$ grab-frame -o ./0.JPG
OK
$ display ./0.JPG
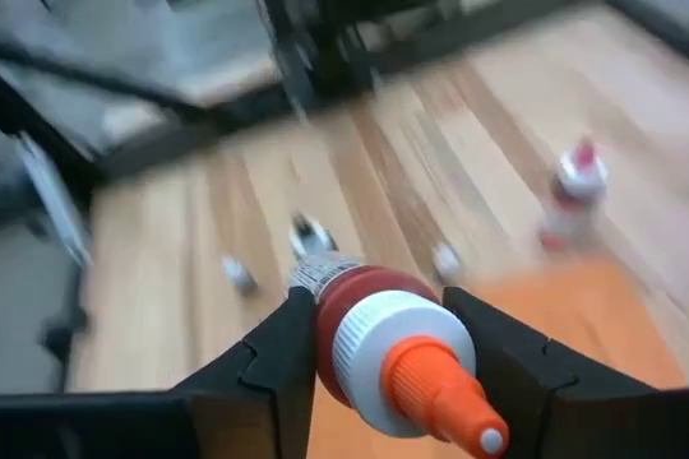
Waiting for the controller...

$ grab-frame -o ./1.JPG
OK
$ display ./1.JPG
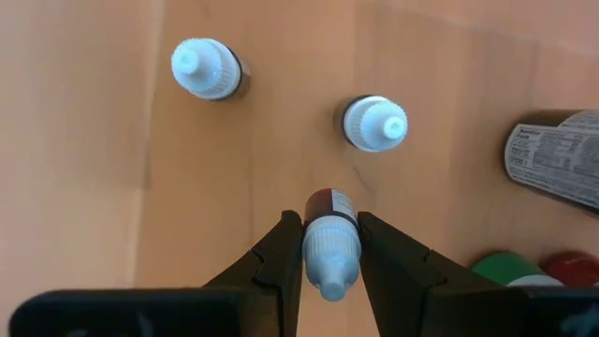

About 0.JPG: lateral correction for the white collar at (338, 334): left
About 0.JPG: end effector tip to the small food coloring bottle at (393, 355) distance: 32 mm
